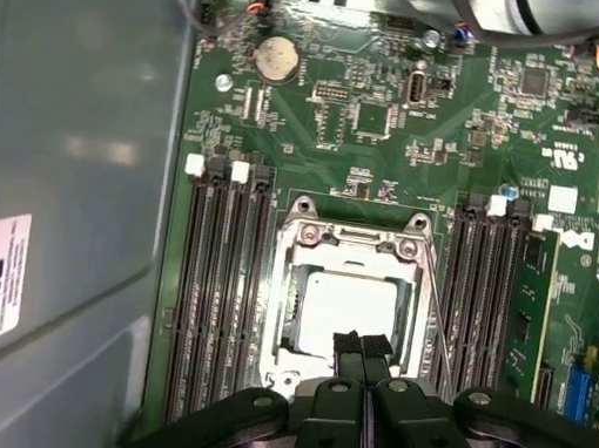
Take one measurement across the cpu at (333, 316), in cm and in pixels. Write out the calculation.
Actual span ≈ 4.5 cm
Endpoints: (298, 311), (393, 325)
Apparent span = √((393 − 298)² + (325 − 311)²) = 96 px
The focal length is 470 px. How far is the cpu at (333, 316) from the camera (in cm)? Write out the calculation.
Distance from the camera = focal length × actual span / apparent span = 470 × 4.5 / 96 = 22.0 cm
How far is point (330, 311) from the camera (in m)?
0.214
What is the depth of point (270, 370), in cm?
22.0
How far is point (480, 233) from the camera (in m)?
0.217
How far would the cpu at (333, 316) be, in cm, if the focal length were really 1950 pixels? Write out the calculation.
Distance from the camera = focal length × actual span / apparent span = 1950 × 4.5 / 96 = 91.4 cm
